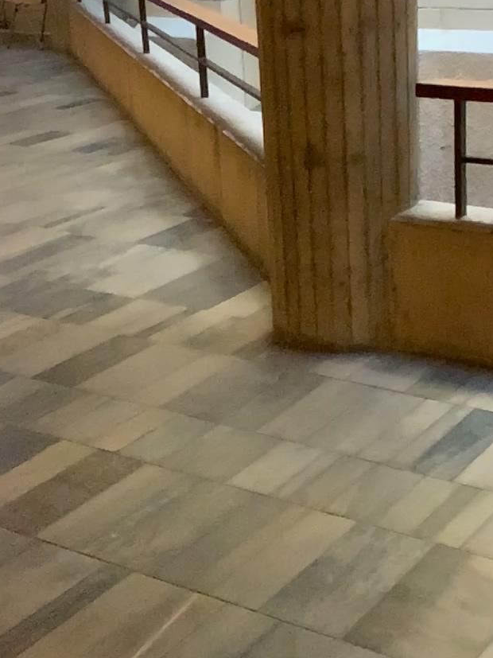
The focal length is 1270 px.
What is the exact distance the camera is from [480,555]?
3062 millimetres

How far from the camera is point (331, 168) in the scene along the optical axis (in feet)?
13.5

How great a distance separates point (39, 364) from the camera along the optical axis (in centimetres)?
439

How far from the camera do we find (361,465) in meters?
3.55

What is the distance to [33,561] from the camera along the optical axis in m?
3.18

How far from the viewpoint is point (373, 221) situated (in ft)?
13.7

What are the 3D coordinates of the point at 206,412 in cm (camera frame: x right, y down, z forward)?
(-12, 25, 395)

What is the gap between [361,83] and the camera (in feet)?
13.1

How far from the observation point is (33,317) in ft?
15.8

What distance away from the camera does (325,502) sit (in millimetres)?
3371
